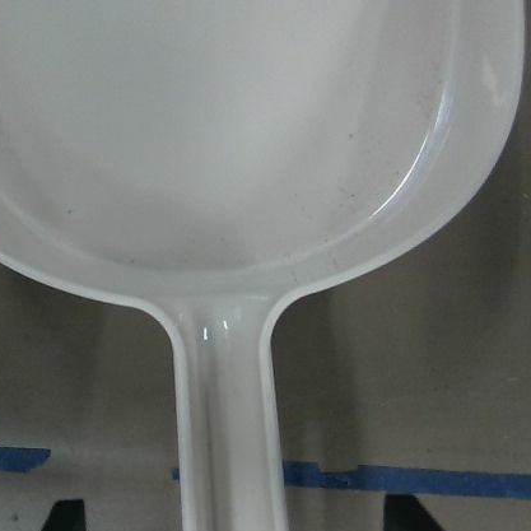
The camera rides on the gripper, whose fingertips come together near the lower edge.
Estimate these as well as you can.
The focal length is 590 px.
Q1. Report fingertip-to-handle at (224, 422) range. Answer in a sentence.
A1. Distance is 2.7 cm.

